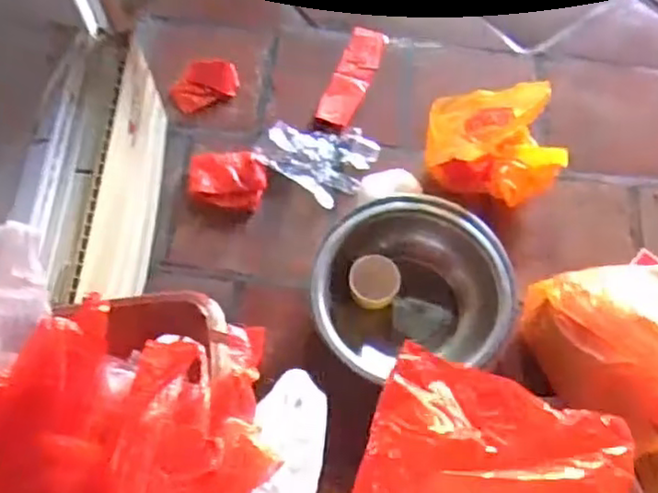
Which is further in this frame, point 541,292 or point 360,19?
point 360,19

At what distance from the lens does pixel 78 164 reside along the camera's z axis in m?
1.055

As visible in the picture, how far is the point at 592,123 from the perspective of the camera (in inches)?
60.42

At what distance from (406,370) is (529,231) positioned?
3.451 ft

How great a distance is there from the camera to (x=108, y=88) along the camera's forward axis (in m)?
1.114

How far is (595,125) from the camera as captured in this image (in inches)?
60.50

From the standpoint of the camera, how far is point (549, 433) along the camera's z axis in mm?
325

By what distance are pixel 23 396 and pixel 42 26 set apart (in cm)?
66.6

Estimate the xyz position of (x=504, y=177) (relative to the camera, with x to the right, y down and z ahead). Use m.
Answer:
(0.341, -0.133, 1.260)

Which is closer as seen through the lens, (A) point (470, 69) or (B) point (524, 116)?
(B) point (524, 116)

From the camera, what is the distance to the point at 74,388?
678 millimetres

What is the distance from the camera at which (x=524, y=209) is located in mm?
1327

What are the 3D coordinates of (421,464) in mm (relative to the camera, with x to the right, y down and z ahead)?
(45, 106, 319)

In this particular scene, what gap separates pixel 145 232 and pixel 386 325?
0.478 metres

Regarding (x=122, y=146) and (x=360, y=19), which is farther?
(x=360, y=19)

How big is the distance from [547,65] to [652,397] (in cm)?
81.2

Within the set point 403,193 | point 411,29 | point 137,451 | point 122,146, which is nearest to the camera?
point 137,451

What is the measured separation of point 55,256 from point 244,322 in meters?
0.386

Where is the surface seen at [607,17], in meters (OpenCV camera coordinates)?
(0.640, -0.527, 1.479)

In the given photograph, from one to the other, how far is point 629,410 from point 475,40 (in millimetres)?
877

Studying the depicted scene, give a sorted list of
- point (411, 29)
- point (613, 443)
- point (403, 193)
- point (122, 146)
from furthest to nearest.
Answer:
point (411, 29), point (403, 193), point (122, 146), point (613, 443)

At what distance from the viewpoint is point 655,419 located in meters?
1.037

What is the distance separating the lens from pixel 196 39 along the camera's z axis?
1548 mm
